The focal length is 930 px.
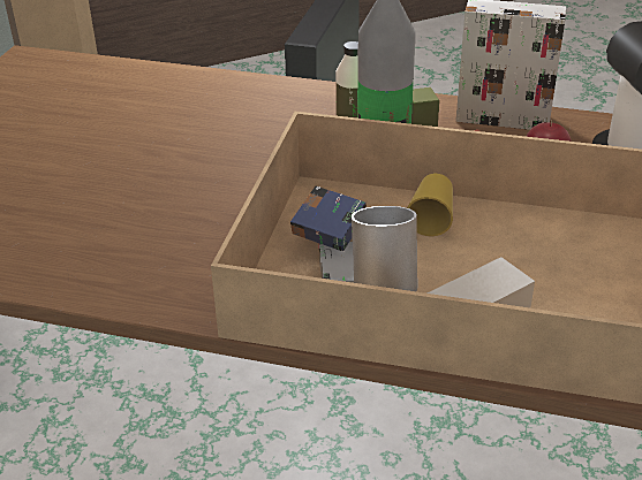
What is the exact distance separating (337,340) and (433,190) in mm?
313

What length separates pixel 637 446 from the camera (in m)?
2.147

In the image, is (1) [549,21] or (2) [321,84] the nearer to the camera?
(1) [549,21]

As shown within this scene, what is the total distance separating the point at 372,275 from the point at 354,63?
50.7 centimetres

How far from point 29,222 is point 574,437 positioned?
136.1cm

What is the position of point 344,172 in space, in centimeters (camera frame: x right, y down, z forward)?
(3.7, -10.9, 150.1)

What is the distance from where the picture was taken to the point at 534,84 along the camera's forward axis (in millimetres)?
1593

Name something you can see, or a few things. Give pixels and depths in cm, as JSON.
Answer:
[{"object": "box", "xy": [508, 62], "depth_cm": 158.1}, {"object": "cup", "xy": [430, 210], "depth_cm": 142.8}, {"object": "bottle", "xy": [386, 59], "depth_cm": 140.8}]

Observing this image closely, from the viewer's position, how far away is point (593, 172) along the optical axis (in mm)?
1394

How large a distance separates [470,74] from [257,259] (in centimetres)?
54.3

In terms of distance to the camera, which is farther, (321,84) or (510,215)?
(321,84)

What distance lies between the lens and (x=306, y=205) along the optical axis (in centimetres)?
134.0

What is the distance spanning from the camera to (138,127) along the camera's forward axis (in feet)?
5.482

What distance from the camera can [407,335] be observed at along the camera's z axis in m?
1.144

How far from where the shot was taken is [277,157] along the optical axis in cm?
137.2

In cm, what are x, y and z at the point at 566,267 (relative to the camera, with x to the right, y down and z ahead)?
(35.0, 3.9, 132.7)

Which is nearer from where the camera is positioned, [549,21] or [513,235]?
[513,235]

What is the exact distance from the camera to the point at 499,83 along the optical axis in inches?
63.28
